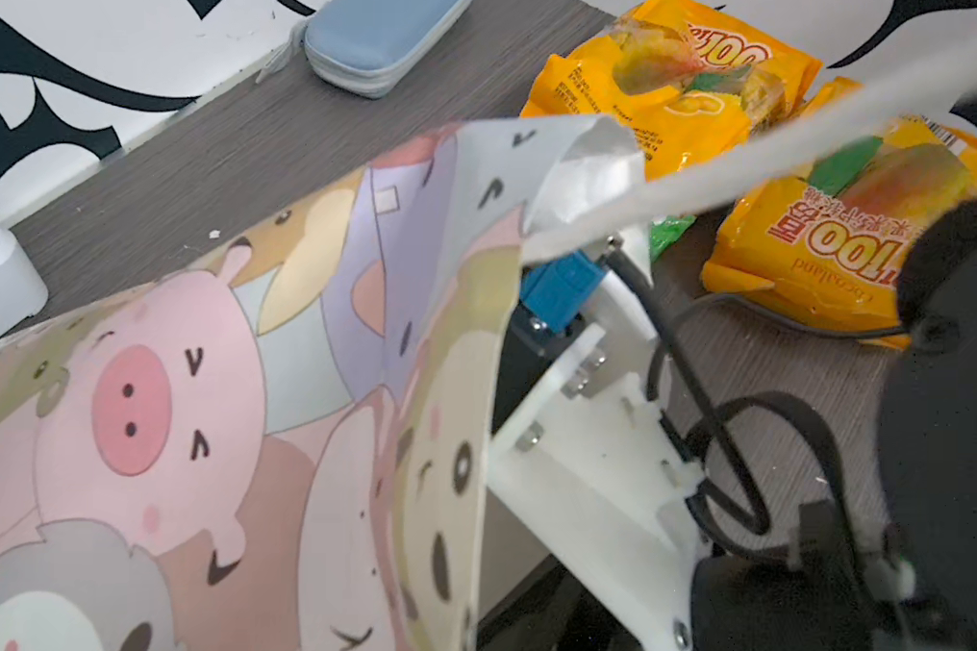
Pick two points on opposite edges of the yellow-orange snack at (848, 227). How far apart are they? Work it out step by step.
True size ~ 14.9 cm
Endpoints: (776, 310), (938, 125)
Size in pixels = sqrt((938 - 776)**2 + (310 - 125)**2) = 246 px
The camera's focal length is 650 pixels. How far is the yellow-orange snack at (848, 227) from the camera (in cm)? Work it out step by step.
Distance = focal length * true size / size in pixels = 650 * 14.9 / 246 = 39.4 cm
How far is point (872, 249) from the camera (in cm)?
35.7
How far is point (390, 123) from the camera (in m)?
0.486
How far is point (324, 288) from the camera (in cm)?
15.3
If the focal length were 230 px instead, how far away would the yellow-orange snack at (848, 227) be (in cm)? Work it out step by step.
Distance = focal length * true size / size in pixels = 230 * 14.9 / 246 = 13.9 cm
